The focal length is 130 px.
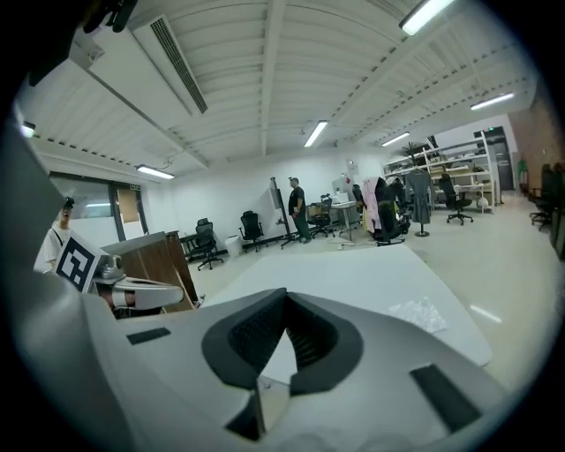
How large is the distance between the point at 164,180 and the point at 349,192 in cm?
596.3

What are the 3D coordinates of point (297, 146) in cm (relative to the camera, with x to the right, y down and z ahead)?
(40.3, -247.2, 386.0)

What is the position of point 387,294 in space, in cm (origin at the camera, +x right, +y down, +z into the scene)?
(29.3, 19.9, 29.8)

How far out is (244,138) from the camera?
9.360 feet

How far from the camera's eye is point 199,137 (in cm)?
224.7

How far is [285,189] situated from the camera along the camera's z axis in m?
3.962

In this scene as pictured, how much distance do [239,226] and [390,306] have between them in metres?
4.006

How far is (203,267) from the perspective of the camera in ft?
9.884

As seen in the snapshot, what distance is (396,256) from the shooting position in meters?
0.444

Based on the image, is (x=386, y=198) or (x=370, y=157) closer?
(x=386, y=198)

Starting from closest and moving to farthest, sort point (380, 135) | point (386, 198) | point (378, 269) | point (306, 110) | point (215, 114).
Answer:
1. point (378, 269)
2. point (386, 198)
3. point (215, 114)
4. point (306, 110)
5. point (380, 135)

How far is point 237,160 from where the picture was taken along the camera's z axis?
12.284ft

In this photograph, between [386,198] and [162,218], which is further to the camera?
[162,218]

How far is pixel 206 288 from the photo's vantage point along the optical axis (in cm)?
201.4

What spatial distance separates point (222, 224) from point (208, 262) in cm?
119.4

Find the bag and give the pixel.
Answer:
[422,312]

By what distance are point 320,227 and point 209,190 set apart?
353.2 cm

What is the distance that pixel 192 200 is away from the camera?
366.8 cm
